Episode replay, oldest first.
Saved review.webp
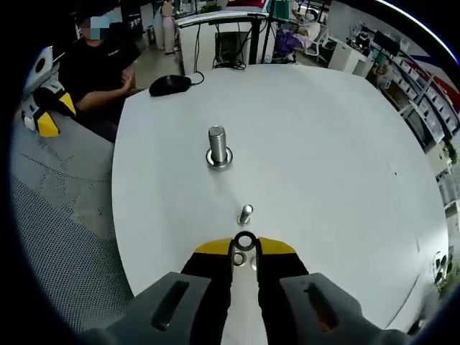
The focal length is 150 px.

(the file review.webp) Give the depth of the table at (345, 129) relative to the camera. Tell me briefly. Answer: Close to 11.0 inches.
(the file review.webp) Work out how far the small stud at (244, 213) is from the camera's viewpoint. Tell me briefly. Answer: 5.8 inches from the camera.
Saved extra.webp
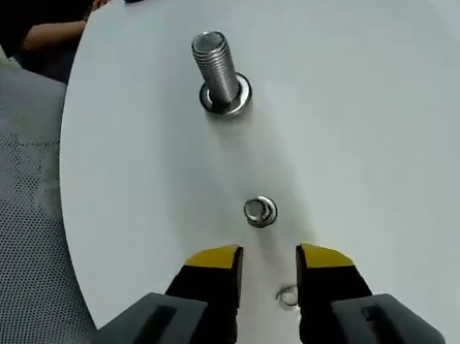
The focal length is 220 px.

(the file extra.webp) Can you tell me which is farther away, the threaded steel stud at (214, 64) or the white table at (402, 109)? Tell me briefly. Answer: The farther one is the white table.
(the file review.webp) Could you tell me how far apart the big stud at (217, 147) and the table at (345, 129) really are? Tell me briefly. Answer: 11.8 inches or so.
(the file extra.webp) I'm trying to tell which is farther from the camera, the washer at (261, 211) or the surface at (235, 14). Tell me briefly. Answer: the surface at (235, 14)
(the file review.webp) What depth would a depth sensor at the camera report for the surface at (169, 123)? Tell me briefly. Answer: It's roughly 10.2 inches from the lens.
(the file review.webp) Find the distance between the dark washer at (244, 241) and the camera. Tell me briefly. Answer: It's roughly 6.8 inches from the lens.
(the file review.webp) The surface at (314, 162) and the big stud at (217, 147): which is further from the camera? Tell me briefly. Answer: That's the surface at (314, 162).
